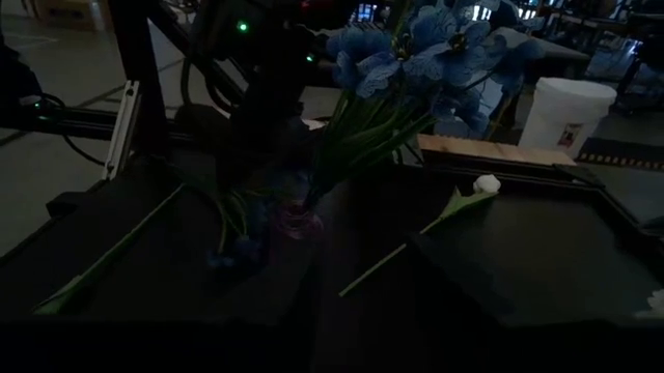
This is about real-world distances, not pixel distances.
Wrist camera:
Calculate the distance from the spot at pixel <565, 188> to the spot at pixel <626, 116>. Answer in a sentence.
=> The straight-line distance between the spot at pixel <565, 188> and the spot at pixel <626, 116> is 412.6 centimeters.
From the camera, how far is the spot at pixel <412, 159>? Answer in a sentence.
=> The depth of the spot at pixel <412, 159> is 55.2 centimeters.
How far away from the viewer does the spot at pixel <605, 138> sit? Answer in a sentence.
=> From where the picture was taken, the spot at pixel <605, 138> is about 302.2 centimeters away.
Work out which of the spot at pixel <371, 346> and the spot at pixel <595, 46> is closer to the camera. Answer in a sentence.
=> Depth-wise, of the spot at pixel <371, 346> and the spot at pixel <595, 46>, the nearer is the spot at pixel <371, 346>.
What's the as-the-crow-flies distance from the spot at pixel <371, 346> to the spot at pixel <159, 270>? Answer in a sentence.
=> The segment joining the spot at pixel <371, 346> and the spot at pixel <159, 270> has a length of 22.3 centimeters.
what is distance of the spot at pixel <159, 270> to the camera
Answer in a sentence.
=> The spot at pixel <159, 270> appears at a camera distance of 34.0 centimeters.
How far is the spot at pixel <412, 159> away from the spot at pixel <605, 138>? Answer in a sentence.
=> The Euclidean distance from the spot at pixel <412, 159> to the spot at pixel <605, 138> measures 341.9 centimeters.
